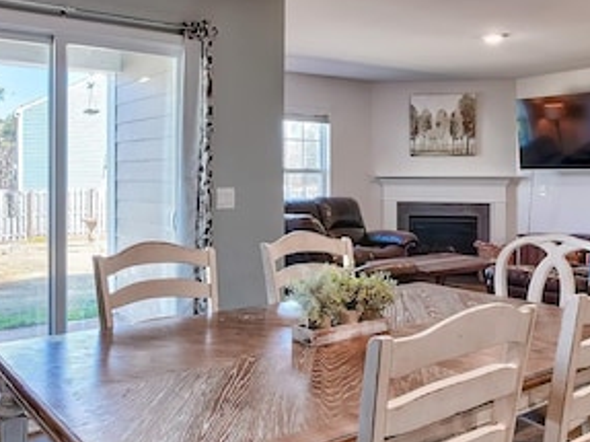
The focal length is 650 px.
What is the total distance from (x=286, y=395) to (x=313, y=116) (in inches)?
252

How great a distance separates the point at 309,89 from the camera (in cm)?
759

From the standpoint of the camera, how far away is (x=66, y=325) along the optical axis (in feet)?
10.6

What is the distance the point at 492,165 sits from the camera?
26.6ft

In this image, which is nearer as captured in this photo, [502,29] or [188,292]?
[188,292]

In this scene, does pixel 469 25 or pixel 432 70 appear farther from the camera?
pixel 432 70

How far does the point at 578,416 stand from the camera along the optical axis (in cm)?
159

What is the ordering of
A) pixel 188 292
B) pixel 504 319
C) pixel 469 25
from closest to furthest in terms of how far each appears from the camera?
pixel 504 319
pixel 188 292
pixel 469 25

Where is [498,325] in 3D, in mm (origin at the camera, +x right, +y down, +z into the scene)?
(384, 197, 1301)

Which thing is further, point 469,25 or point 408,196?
point 408,196

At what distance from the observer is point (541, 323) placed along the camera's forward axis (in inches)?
86.7

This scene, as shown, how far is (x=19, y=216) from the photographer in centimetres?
306

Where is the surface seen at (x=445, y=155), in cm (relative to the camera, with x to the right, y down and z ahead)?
(182, -83, 816)

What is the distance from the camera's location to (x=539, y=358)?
1.81 metres

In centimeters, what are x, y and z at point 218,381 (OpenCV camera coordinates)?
(-19, 38, 158)

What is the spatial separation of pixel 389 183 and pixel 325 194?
0.93m

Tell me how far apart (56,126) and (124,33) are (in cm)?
61

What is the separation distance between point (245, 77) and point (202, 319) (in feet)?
6.41

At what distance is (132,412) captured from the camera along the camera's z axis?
1.37m

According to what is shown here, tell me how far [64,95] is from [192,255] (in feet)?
4.33

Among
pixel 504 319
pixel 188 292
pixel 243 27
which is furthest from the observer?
pixel 243 27

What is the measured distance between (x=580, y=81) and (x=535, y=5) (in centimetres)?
328

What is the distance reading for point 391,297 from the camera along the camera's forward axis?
2.05 m
